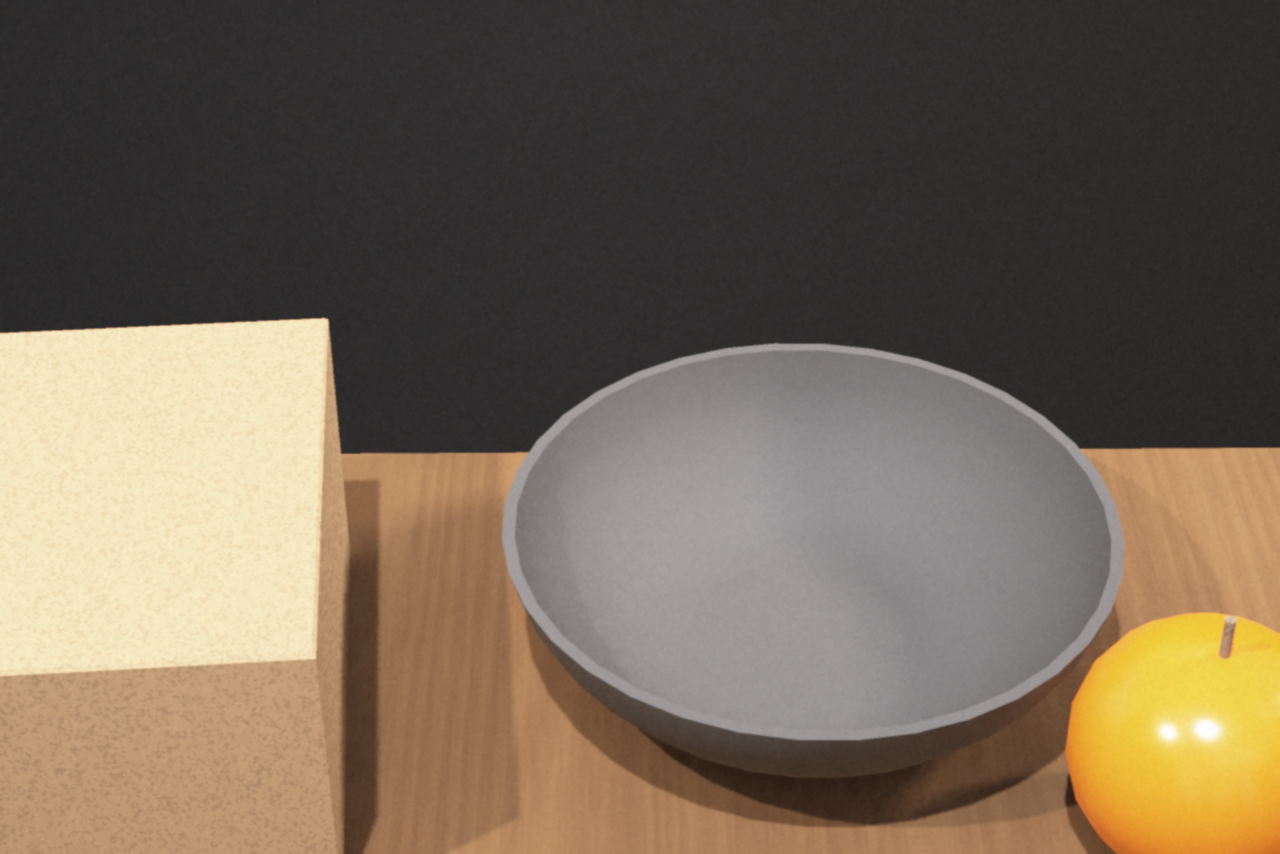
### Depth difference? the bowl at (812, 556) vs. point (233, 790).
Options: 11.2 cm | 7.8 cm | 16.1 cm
11.2 cm

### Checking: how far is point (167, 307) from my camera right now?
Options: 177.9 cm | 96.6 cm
96.6 cm

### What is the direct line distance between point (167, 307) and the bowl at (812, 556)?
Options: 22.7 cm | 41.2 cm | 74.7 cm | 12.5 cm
41.2 cm

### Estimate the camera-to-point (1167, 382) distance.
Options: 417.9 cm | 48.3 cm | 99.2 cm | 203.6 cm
99.2 cm

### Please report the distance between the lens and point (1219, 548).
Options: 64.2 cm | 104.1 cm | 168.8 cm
64.2 cm

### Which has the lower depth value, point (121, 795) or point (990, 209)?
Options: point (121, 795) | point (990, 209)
point (121, 795)

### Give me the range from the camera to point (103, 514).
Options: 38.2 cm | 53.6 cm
53.6 cm

